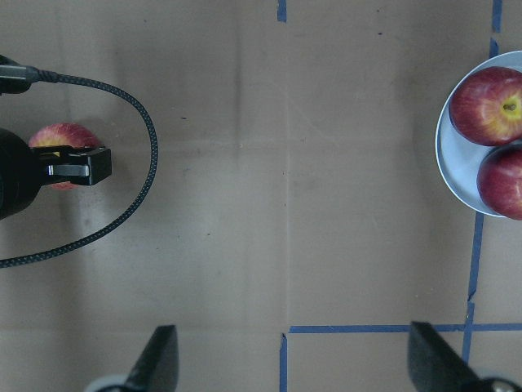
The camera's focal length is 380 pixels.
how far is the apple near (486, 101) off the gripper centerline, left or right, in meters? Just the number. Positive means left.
-0.202

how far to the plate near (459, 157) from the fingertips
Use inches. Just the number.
14.4

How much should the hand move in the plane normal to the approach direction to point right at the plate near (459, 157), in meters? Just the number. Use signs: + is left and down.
(-0.213, -0.075)

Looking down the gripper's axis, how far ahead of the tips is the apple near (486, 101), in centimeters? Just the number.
22.1

